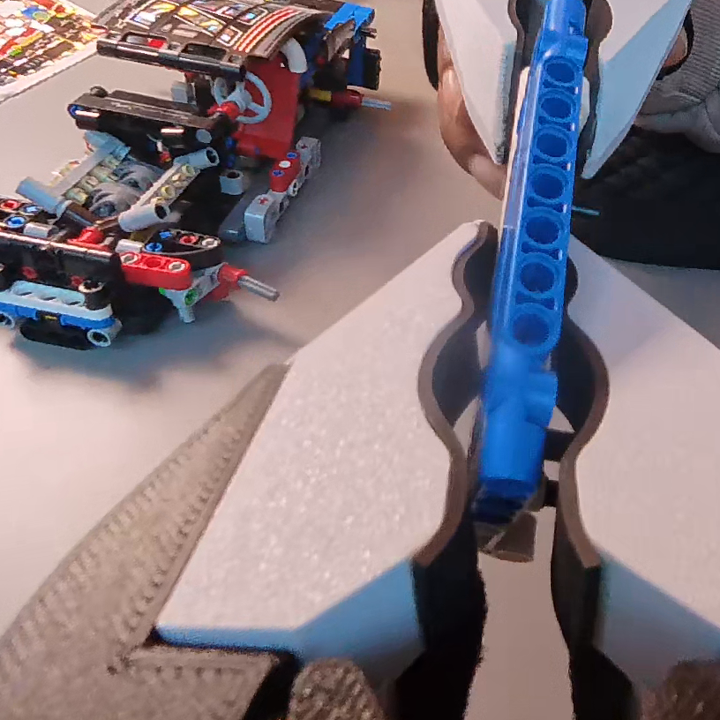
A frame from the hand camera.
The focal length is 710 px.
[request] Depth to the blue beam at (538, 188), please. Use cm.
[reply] It's roughly 9.8 cm from the lens.
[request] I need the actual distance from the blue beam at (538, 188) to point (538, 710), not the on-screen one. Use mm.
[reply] It comes to 141 mm.
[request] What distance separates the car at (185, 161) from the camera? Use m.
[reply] It's 0.292 m away.
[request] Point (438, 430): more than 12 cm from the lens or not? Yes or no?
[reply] no
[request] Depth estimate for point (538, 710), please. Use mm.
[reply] Roughly 180 mm from the viewpoint.
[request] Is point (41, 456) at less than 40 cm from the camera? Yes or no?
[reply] yes
